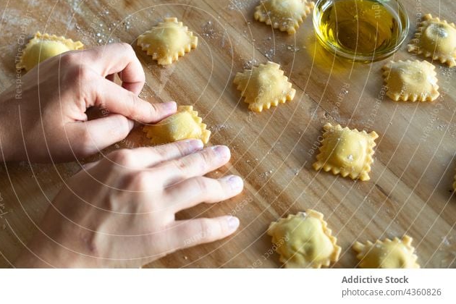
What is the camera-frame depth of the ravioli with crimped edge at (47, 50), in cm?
69.2
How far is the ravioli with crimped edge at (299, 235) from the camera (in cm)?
61.0
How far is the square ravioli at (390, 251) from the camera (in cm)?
60.6
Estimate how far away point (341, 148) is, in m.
0.642
